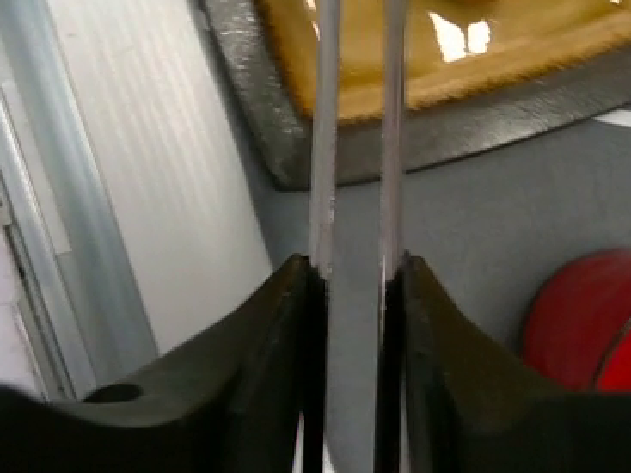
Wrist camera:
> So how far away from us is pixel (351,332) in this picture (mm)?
About 282 millimetres.
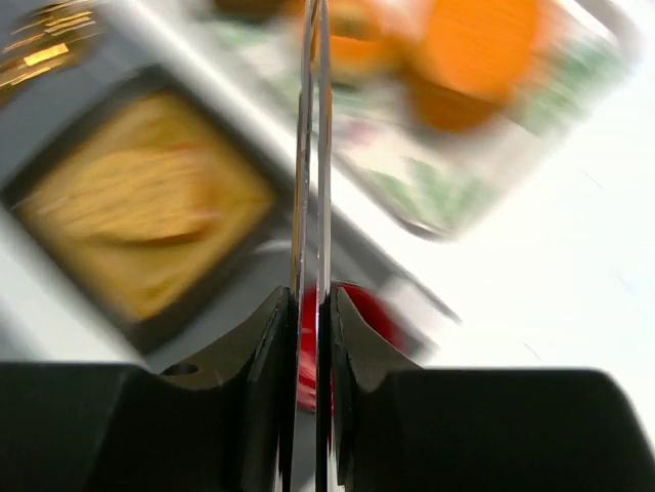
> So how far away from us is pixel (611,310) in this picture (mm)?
About 355 millimetres.
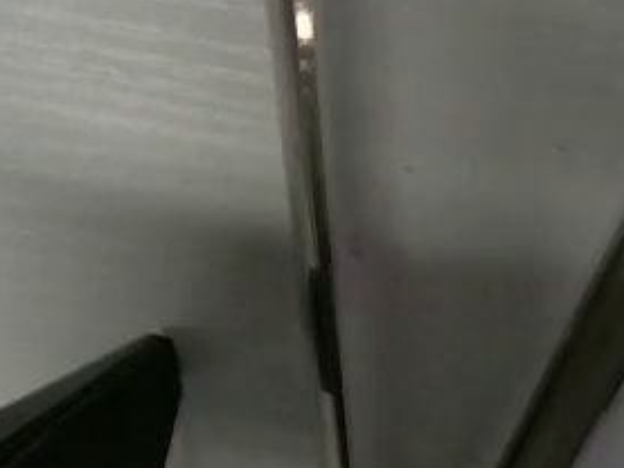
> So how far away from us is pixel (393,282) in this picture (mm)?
About 148 millimetres.
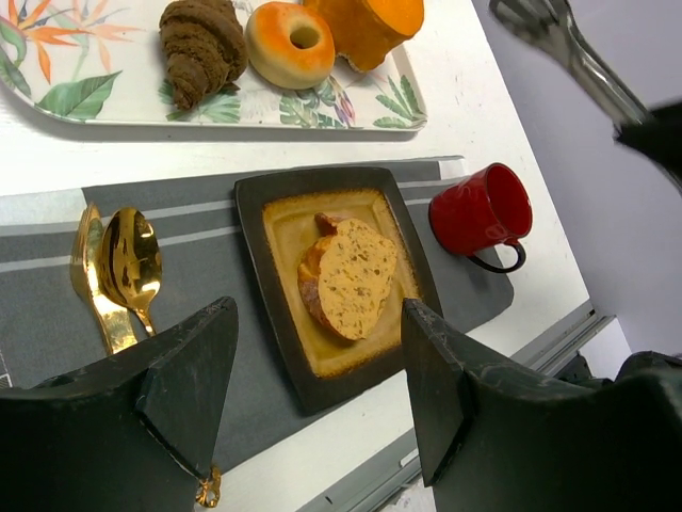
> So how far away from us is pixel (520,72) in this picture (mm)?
About 781 millimetres.
